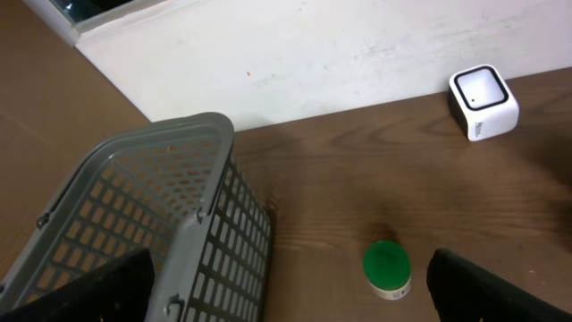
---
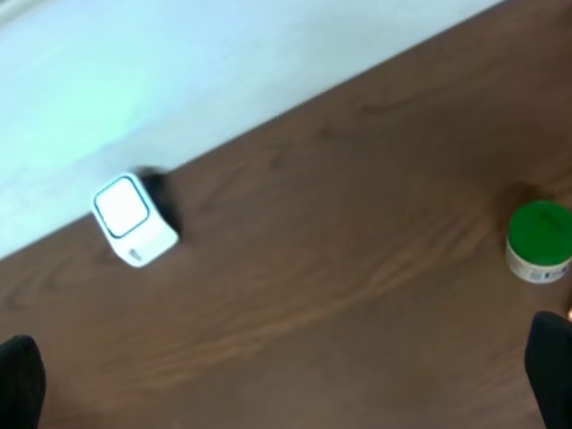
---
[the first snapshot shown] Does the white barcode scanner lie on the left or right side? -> right
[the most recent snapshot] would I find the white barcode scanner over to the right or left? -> left
